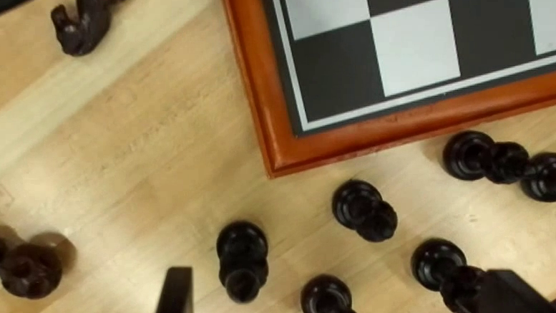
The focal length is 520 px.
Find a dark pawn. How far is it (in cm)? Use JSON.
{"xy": [242, 246], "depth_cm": 26.8}
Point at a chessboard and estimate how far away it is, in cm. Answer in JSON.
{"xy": [388, 58], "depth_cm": 27.1}
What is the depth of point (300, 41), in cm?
27.0
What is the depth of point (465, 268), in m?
0.267
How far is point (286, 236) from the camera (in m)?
0.315
